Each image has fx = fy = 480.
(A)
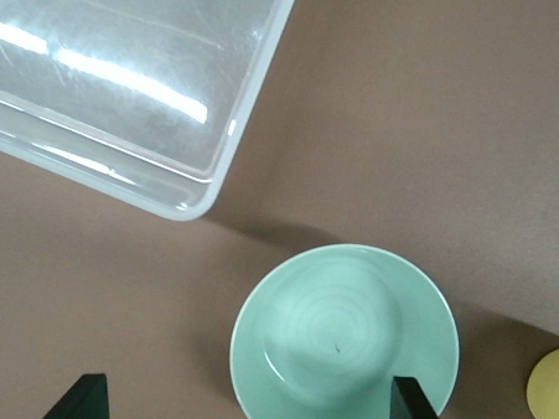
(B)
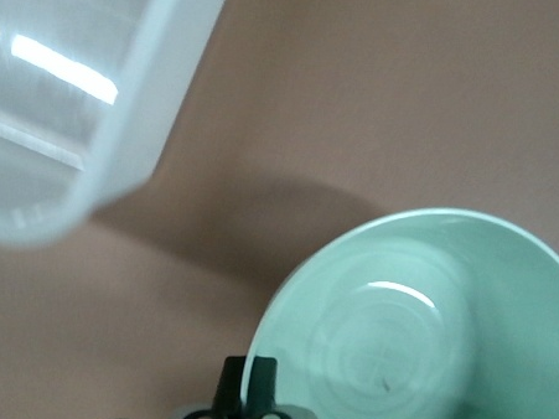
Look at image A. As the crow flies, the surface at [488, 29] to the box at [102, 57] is 224 mm.
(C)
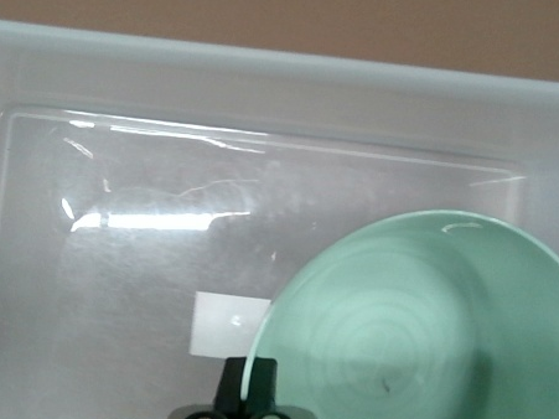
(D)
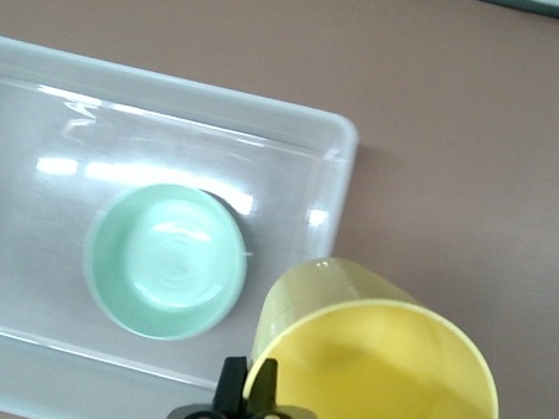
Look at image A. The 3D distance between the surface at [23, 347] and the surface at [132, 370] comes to 67 mm.
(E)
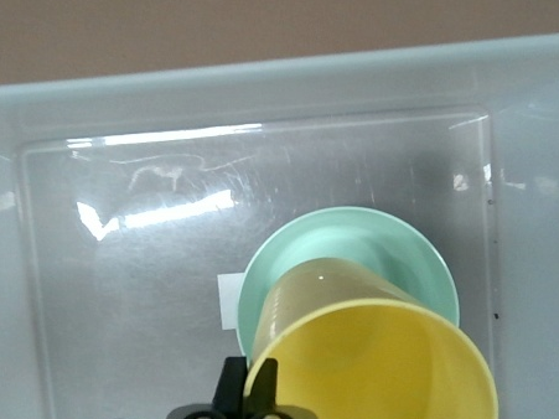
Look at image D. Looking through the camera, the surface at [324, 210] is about 329 mm away.
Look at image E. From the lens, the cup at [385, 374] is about 203 mm away.
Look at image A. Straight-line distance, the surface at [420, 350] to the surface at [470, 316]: 44 mm.
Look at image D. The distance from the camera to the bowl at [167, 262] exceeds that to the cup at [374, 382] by 208 mm.
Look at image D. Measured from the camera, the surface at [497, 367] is 401 mm away.
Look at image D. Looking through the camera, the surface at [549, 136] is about 403 mm away.
